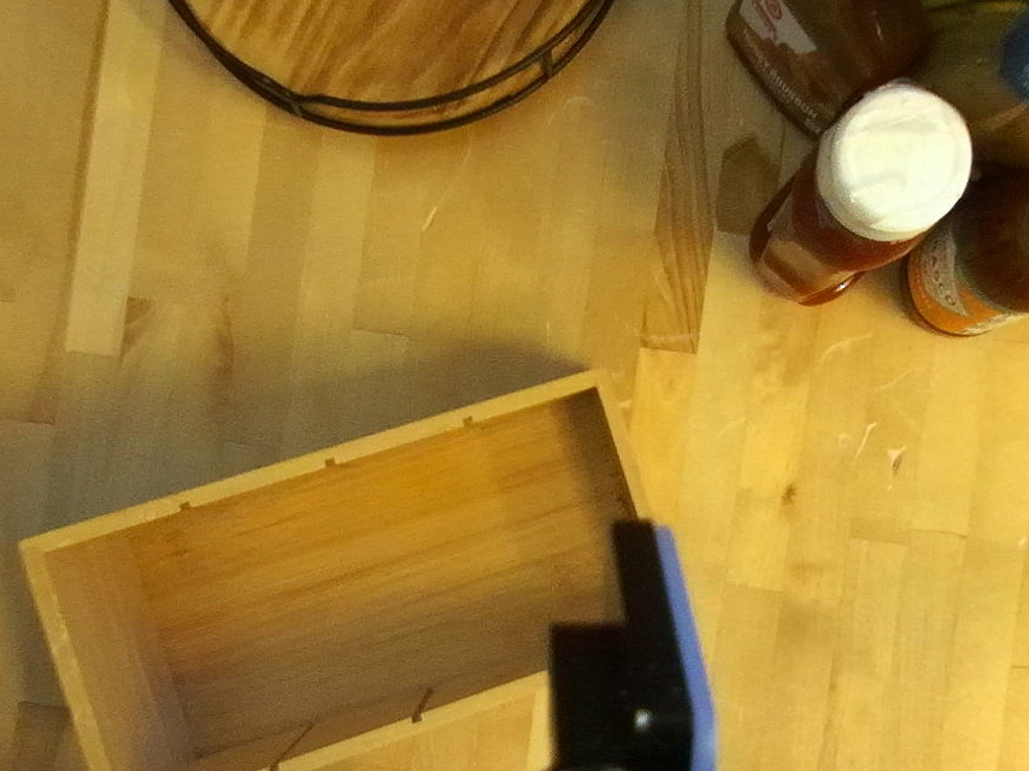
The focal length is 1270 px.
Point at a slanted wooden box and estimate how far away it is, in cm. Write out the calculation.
Location: (293, 611)
Edge pixels: (64, 690), (637, 513)
Span in pixels = √((637 − 64)² + (690 − 513)²) = 600 px
True span ≈ 27.0 cm
Distance = focal length × true span ÷ span in pixels = 1270 × 27.0 ÷ 600 = 57.1 cm
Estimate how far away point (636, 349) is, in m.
0.617
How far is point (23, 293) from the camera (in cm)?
62.7
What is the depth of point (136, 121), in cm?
62.5
